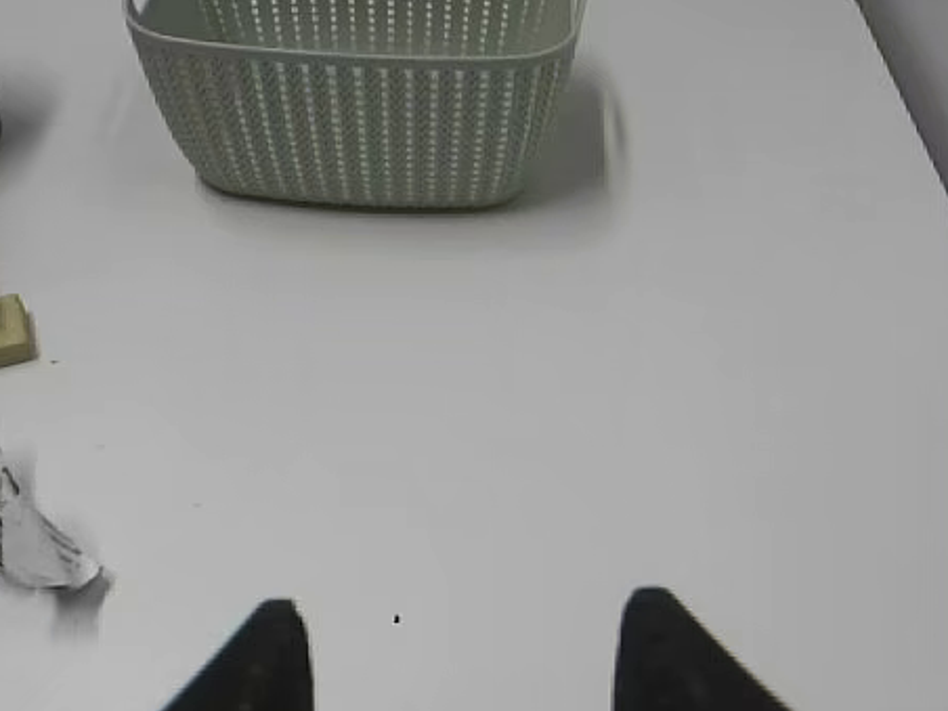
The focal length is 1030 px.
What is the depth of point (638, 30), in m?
0.618
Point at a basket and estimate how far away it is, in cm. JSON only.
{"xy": [328, 97], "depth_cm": 45.0}
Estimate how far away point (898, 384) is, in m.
0.447
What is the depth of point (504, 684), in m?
0.358
